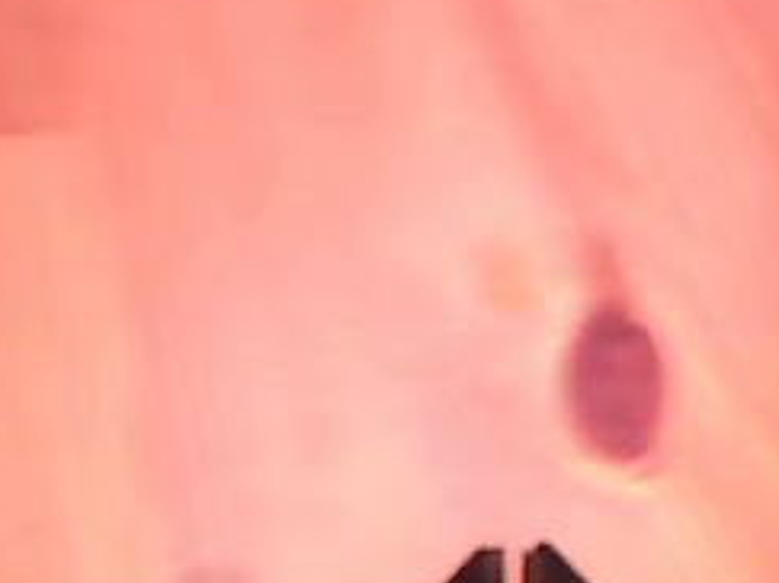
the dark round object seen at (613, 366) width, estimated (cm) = 1.7
